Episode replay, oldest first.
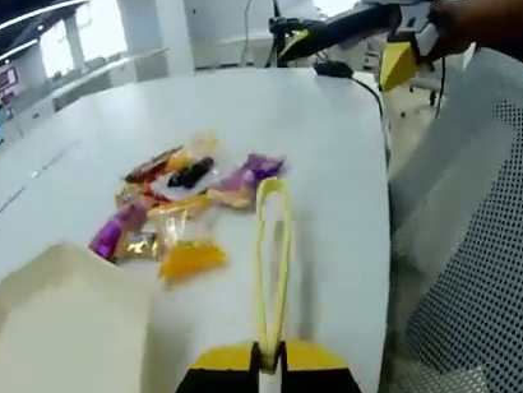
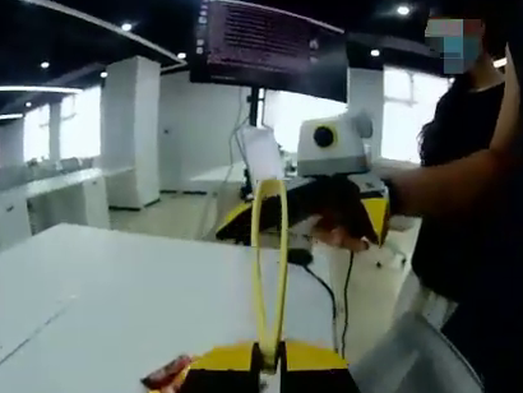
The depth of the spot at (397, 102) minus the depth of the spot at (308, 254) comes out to three hundred thirty-eight centimetres.
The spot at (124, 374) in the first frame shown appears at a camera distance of twelve centimetres.
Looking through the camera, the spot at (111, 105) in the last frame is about three hundred ninety-one centimetres away.
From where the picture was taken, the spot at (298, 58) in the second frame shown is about eighty-nine centimetres away.
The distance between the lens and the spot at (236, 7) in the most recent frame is seventy-seven centimetres.
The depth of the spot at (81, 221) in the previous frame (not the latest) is twenty-five centimetres.
